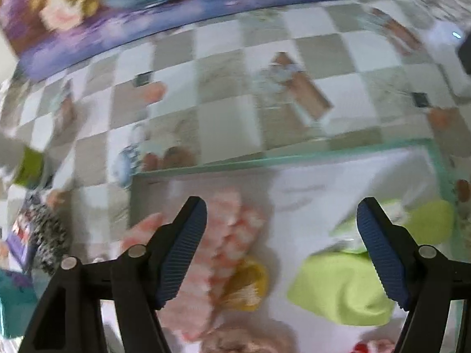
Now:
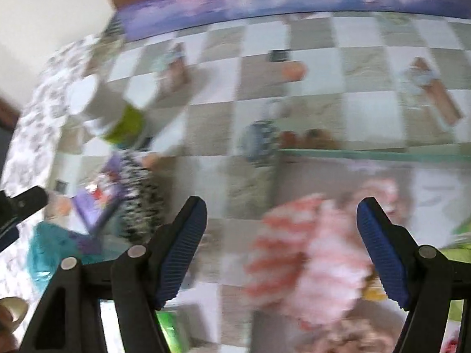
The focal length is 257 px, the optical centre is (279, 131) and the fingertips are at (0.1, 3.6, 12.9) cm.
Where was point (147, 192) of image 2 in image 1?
[48, 226]
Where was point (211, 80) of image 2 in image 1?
[91, 113]
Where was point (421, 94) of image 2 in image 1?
[281, 91]
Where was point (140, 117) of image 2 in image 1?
[41, 158]
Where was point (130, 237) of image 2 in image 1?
[45, 267]
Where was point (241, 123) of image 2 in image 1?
[114, 152]
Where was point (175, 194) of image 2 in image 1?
[74, 224]
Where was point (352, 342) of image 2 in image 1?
[233, 352]
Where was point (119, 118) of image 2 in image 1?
[20, 163]
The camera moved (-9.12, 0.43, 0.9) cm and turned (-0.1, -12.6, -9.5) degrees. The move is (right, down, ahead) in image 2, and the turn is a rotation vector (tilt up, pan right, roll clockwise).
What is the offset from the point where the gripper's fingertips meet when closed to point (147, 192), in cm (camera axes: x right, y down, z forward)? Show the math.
Same point in image 1: (48, 226)
Lens distortion: too large to triangulate
Depth ≈ 22.0 cm
Right of the camera ≈ -12.8 cm
Down from the camera ≈ 5.9 cm
Offset = (right, down, depth) - fingertips = (-12.8, 5.9, 22.0) - (0.1, 3.6, 12.9) = (-12.9, 2.3, 9.1) cm
Between the fingers? no
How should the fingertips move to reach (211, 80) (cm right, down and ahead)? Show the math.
Same point in image 1: (91, 113)
Lens distortion: too large to triangulate
Depth ≈ 31.0 cm
Right of the camera ≈ -8.5 cm
Down from the camera ≈ -6.4 cm
Offset = (right, down, depth) - fingertips = (-8.5, -6.4, 31.0) - (0.1, 3.6, 12.9) = (-8.6, -10.0, 18.1) cm
Between the fingers? no
